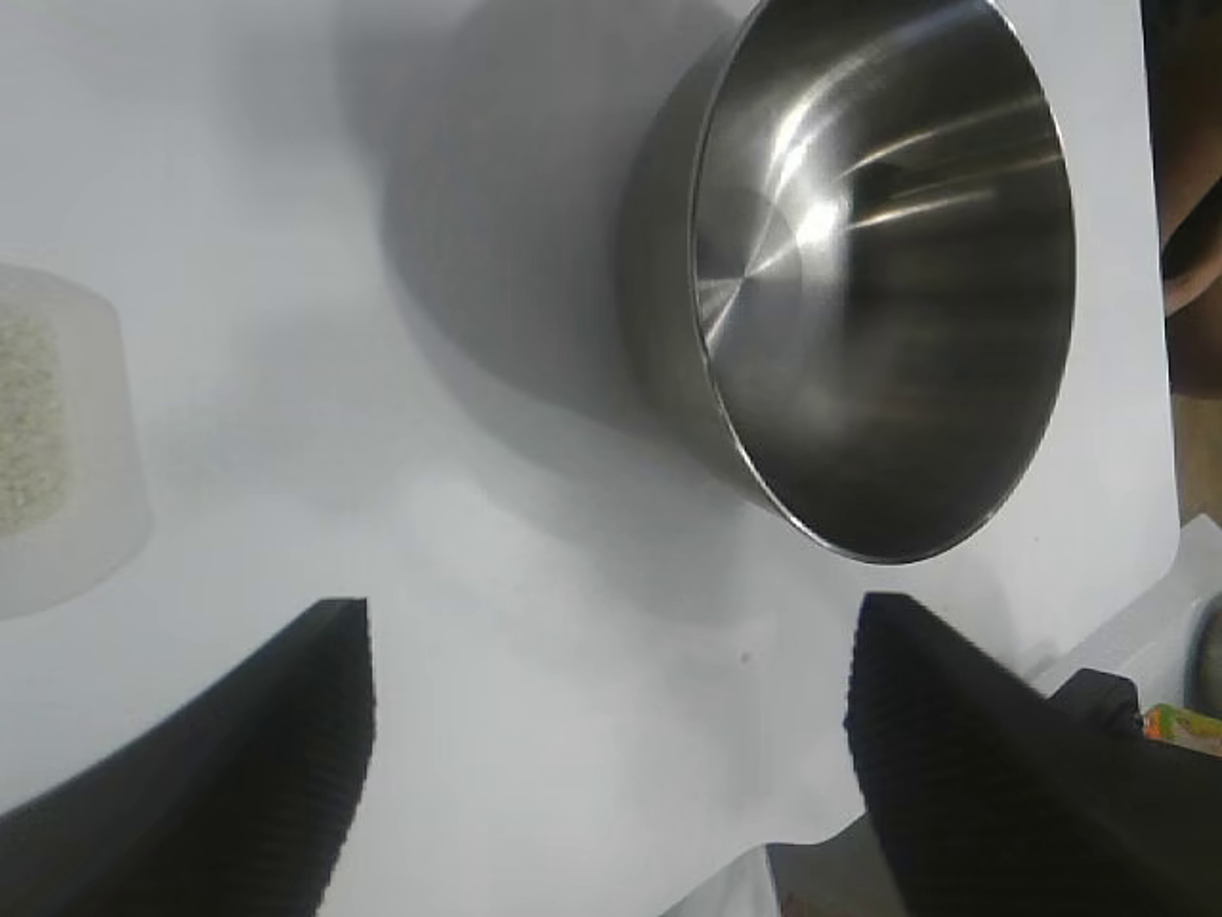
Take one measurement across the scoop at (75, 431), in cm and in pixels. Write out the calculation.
Real size ≈ 8.8 cm
Opposite edges: (75, 285), (75, 595)
Size in the image = 595 − 285 = 310 px
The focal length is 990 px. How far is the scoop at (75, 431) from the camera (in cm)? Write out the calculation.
Depth = focal length × real size / size in the image = 990 × 8.8 / 310 = 28.1 cm
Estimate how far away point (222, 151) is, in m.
0.299
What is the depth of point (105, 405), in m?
0.283
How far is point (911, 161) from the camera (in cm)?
39.4
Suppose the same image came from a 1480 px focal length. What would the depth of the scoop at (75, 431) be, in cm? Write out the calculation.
Depth = focal length × real size / size in the image = 1480 × 8.8 / 310 = 42.0 cm
